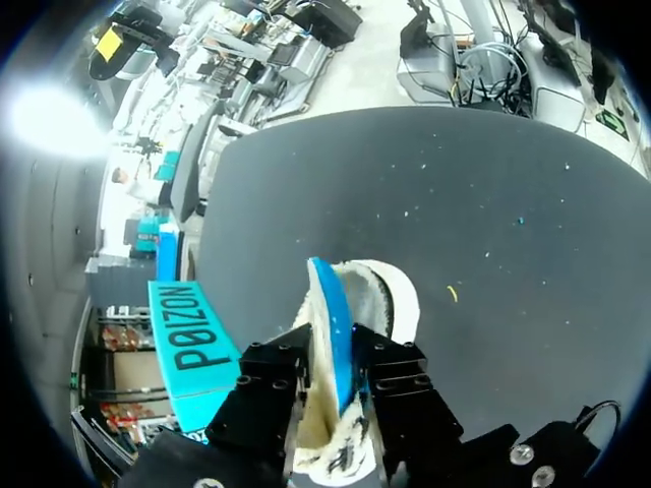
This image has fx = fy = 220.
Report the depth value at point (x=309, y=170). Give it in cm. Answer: Point (x=309, y=170) sits about 24.6 centimeters away.
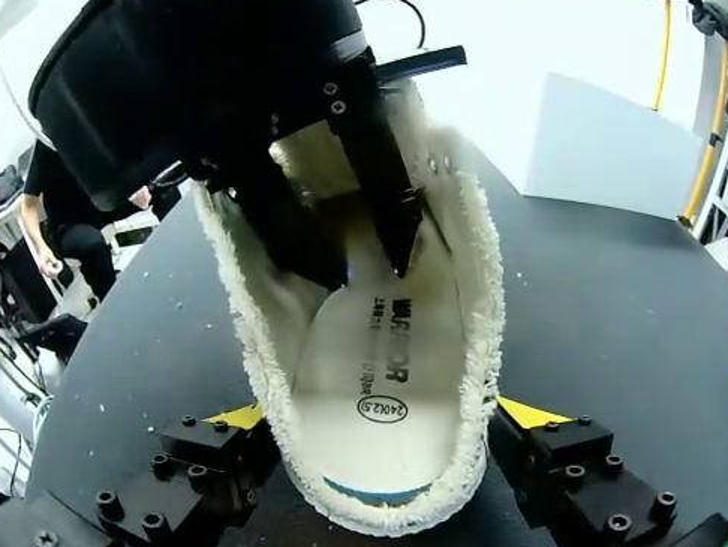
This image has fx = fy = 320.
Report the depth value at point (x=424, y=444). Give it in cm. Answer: Point (x=424, y=444) sits about 8.8 centimeters away.
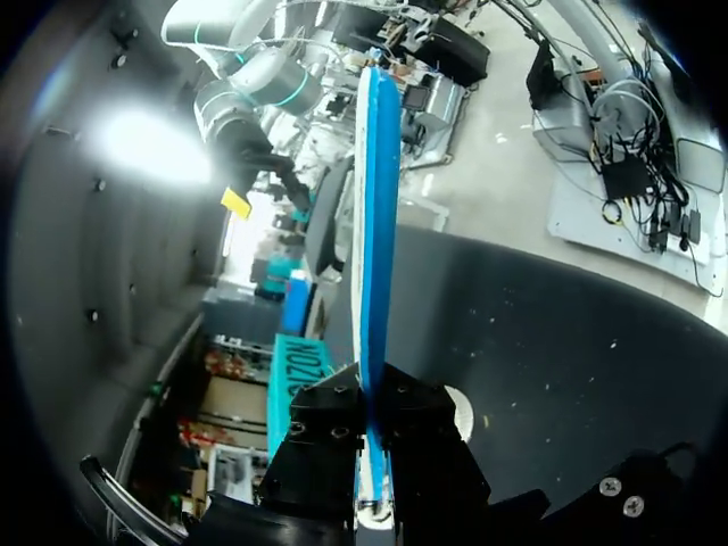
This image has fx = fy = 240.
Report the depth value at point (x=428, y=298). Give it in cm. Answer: Point (x=428, y=298) sits about 32.2 centimeters away.
